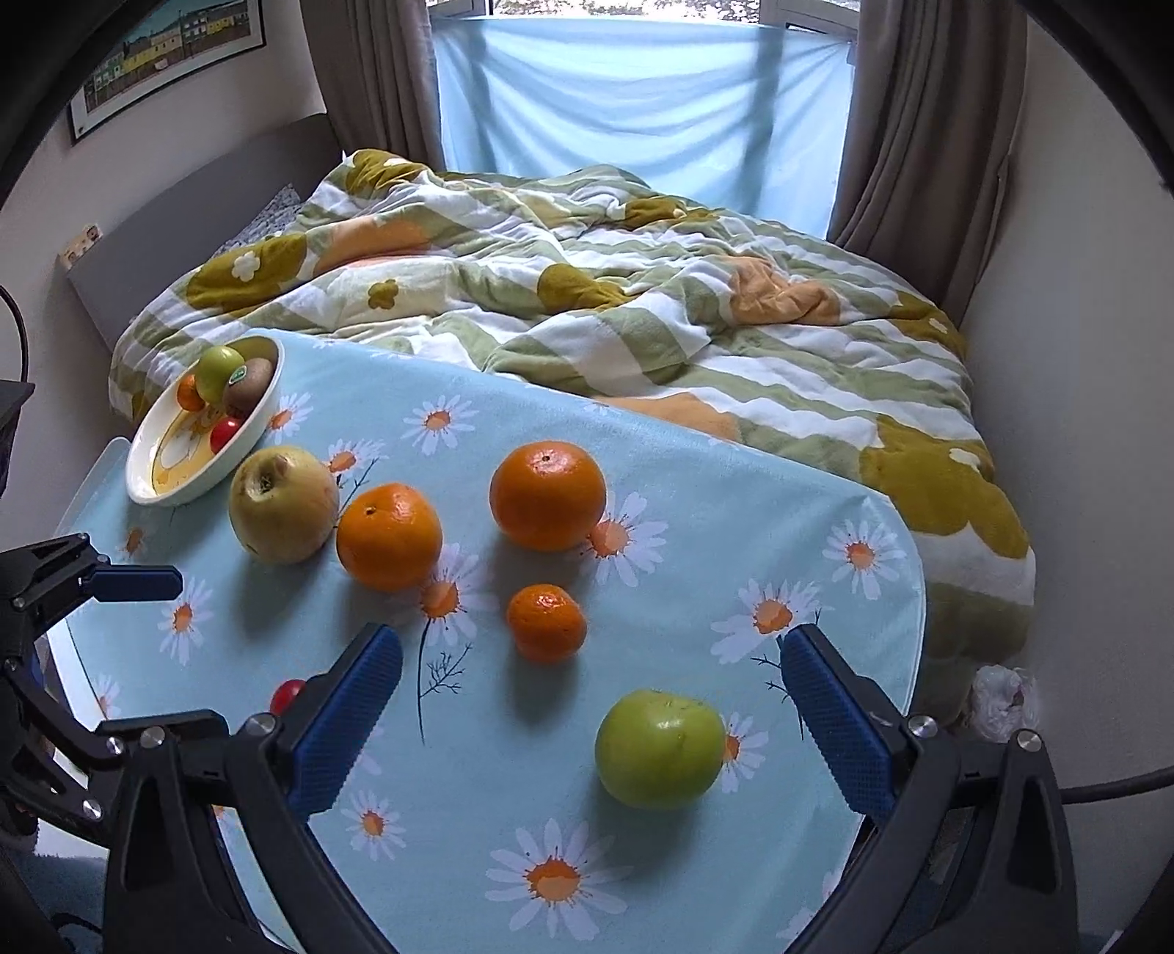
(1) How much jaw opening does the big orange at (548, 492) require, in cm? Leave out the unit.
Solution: 5.8
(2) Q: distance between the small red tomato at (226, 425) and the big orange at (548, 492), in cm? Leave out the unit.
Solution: 27.7
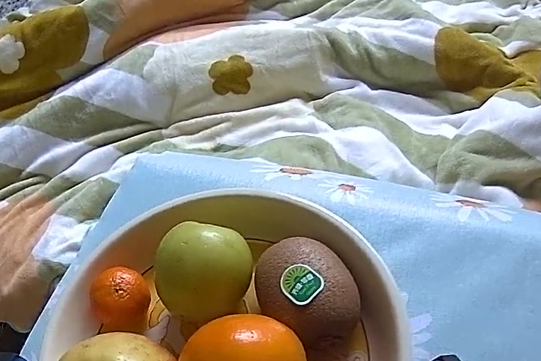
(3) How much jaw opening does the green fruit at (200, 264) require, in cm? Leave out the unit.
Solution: 5.1
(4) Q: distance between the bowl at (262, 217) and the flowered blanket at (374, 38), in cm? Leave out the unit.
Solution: 47.1
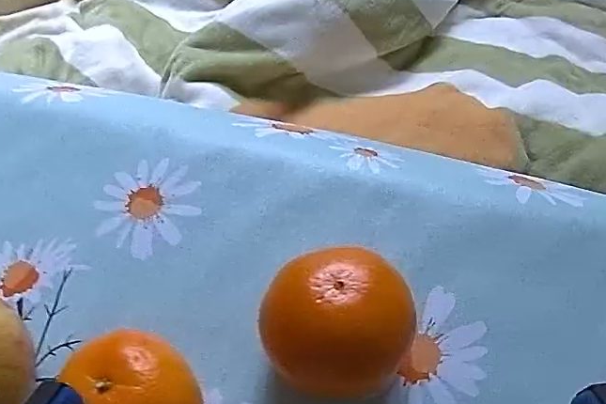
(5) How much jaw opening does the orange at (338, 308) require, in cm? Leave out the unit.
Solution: 5.7
